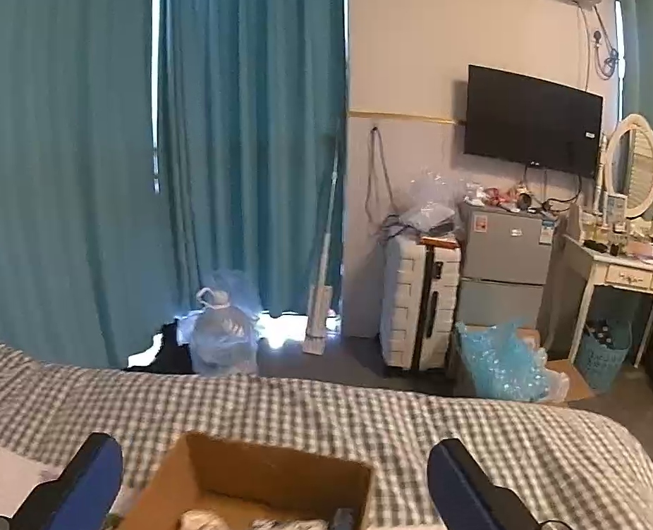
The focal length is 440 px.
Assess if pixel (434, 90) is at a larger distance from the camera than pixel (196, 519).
Yep.
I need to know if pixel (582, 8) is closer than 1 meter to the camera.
Nope.
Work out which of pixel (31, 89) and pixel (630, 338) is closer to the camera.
Pixel (31, 89) is closer to the camera.
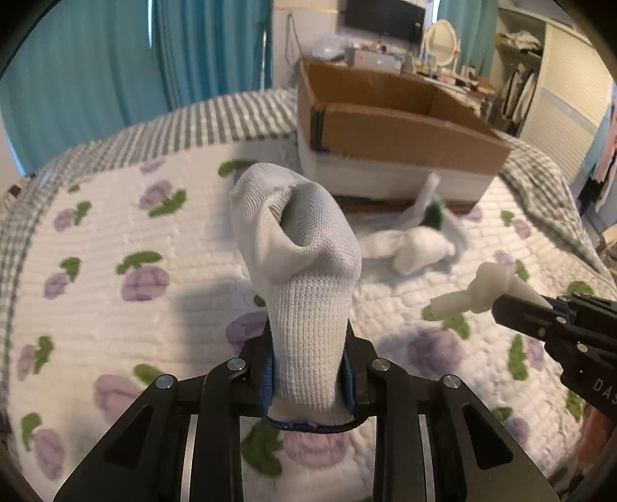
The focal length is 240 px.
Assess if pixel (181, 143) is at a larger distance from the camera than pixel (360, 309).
Yep.
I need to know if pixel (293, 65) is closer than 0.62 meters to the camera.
Nope.
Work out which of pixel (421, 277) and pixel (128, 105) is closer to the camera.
Pixel (421, 277) is closer to the camera.
